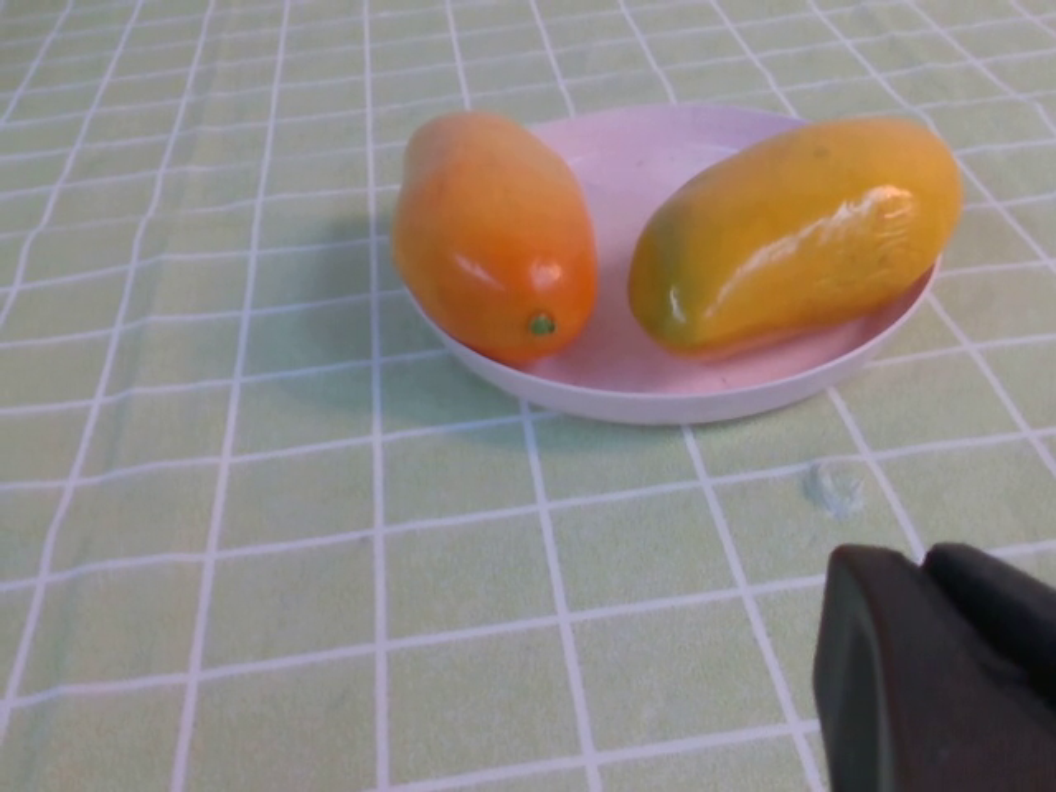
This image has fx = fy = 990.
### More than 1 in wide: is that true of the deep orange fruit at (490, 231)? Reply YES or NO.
YES

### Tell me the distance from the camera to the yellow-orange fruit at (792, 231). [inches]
11.0

